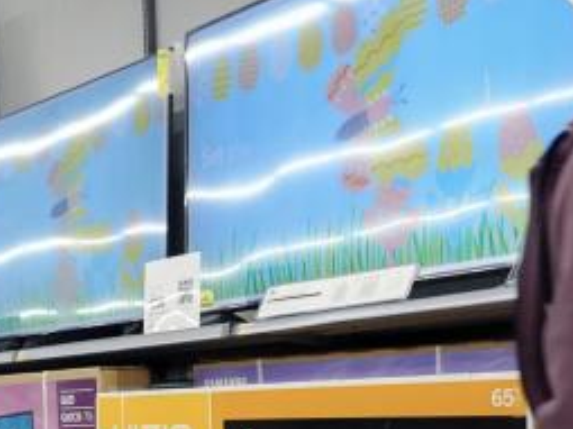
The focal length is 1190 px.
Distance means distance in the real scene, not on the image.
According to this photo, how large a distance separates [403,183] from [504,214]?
30 centimetres

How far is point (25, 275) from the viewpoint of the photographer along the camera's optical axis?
12.5 ft

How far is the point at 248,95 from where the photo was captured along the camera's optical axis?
9.95 ft

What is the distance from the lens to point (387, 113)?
263 cm

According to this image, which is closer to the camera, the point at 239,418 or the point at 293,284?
the point at 239,418

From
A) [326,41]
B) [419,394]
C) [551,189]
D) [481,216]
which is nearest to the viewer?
[551,189]

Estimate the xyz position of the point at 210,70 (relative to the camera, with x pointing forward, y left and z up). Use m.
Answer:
(3.16, 0.20, 0.38)

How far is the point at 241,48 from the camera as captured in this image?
3.08 m

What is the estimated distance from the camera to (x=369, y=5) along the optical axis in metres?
2.70

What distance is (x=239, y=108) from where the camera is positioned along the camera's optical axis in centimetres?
305

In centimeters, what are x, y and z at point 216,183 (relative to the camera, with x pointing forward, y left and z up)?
(309, 18, 8)

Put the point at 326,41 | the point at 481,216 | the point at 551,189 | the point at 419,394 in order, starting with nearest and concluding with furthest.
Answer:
the point at 551,189 < the point at 419,394 < the point at 481,216 < the point at 326,41

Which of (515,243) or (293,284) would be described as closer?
(515,243)

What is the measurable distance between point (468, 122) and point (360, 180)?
33cm

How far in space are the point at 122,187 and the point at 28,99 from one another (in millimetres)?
1135

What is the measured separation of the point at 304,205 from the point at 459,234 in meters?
0.50

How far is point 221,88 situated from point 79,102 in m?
0.70

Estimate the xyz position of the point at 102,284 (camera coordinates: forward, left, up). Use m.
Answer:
(3.48, 0.54, -0.20)

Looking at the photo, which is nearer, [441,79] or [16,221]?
[441,79]

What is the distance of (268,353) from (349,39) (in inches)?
34.3

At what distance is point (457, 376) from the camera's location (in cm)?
198

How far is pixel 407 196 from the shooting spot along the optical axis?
2557mm

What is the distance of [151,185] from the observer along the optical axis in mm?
3355
